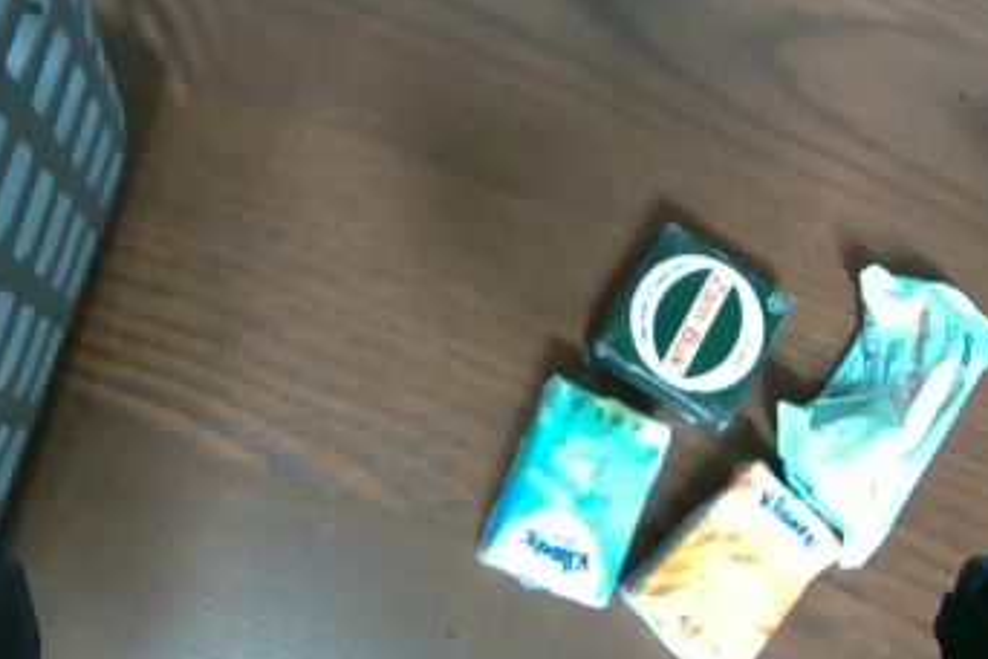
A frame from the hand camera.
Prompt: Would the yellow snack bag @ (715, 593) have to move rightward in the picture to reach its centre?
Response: No.

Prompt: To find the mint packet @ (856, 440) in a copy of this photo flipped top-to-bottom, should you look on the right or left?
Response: Right.

